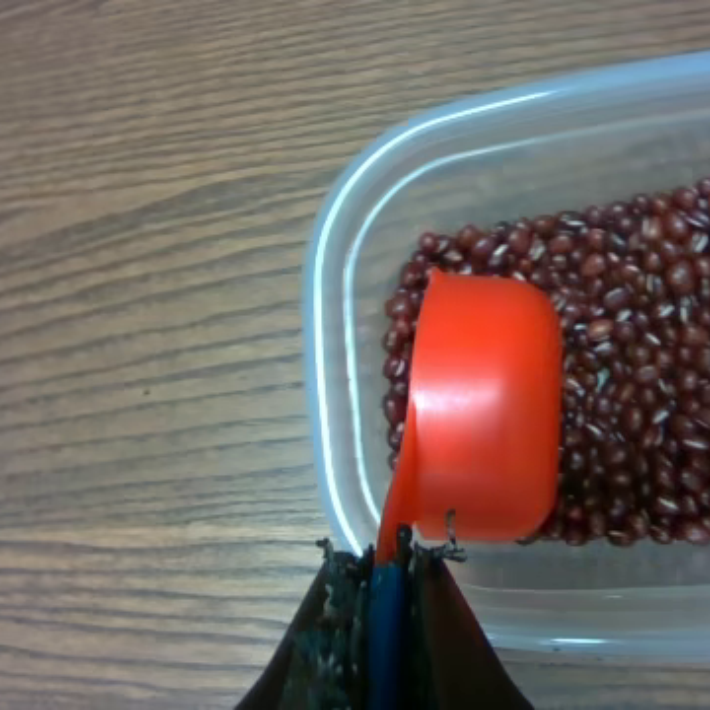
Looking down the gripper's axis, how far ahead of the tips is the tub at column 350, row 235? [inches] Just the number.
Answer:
2.6
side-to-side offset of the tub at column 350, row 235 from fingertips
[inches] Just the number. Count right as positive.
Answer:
-0.5
